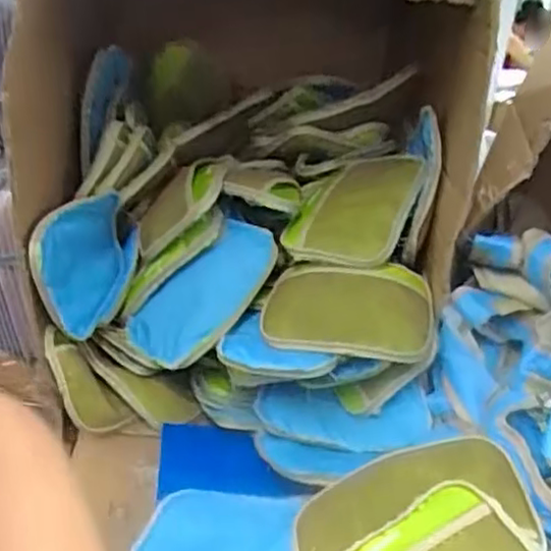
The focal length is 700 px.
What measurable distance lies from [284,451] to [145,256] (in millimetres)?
301

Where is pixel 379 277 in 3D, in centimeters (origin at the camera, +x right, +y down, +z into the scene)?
(11.7, 0.5, 79.6)

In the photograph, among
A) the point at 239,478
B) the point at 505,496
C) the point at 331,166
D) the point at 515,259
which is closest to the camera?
the point at 505,496

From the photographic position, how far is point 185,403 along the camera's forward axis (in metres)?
0.815

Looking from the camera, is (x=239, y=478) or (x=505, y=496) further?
(x=239, y=478)

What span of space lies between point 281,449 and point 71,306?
27.6 cm

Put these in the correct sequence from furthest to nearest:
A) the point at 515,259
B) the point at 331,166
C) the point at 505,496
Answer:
the point at 331,166, the point at 515,259, the point at 505,496

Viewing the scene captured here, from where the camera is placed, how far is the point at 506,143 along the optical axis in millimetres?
804

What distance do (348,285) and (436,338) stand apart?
11.6cm

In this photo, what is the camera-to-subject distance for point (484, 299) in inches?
29.61

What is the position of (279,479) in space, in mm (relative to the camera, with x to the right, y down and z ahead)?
(5, 205, 684)

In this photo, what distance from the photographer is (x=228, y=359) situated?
2.427 feet

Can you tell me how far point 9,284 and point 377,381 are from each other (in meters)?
0.515

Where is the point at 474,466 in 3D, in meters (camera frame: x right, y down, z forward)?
(0.157, 0.152, 0.539)

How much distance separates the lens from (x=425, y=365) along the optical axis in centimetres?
74.5

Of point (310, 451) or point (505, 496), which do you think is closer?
point (505, 496)

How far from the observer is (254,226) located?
855mm

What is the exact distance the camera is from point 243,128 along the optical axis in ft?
3.199

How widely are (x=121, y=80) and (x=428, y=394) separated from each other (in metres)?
0.576

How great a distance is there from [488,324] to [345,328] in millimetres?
152

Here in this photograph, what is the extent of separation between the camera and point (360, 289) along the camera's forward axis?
2.629 feet

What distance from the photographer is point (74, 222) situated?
794 millimetres

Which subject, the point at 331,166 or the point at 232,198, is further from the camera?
the point at 331,166
